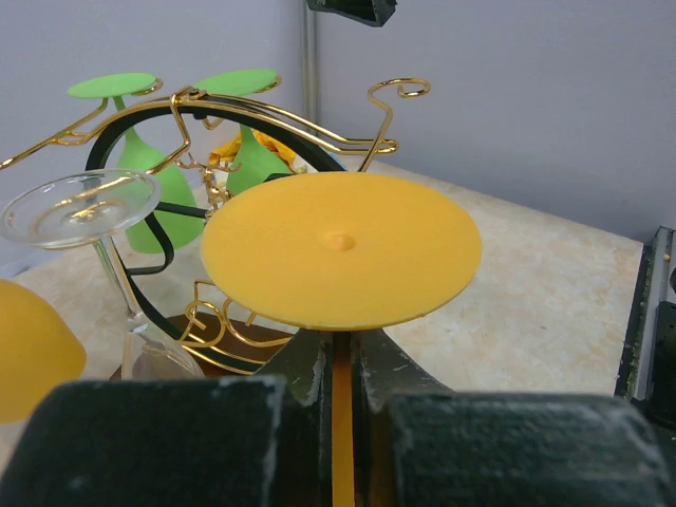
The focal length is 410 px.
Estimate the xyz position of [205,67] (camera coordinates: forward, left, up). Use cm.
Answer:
(71.8, 24.2, 32.8)

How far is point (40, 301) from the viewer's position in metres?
0.32

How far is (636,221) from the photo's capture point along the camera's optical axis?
0.69 metres

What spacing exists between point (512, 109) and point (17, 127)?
74.8 centimetres

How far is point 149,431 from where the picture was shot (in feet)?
0.10

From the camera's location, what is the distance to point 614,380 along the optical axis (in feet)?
1.44

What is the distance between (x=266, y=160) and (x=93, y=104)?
0.37 metres

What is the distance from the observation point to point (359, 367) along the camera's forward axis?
8.5 centimetres

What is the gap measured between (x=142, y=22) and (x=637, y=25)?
2.335 ft

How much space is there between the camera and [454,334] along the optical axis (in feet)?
1.61

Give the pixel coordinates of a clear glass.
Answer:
[90,211]

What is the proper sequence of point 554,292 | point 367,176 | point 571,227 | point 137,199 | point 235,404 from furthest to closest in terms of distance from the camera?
point 571,227
point 554,292
point 137,199
point 367,176
point 235,404

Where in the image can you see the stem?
(343, 424)

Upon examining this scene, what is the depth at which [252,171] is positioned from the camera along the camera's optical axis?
0.38 meters

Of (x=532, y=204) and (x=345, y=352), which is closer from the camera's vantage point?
(x=345, y=352)

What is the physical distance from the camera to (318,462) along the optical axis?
0.195 ft

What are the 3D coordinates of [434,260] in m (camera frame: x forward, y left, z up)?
(0.104, -0.023, -0.002)

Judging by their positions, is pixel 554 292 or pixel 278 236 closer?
pixel 278 236

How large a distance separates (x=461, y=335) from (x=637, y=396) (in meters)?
0.18
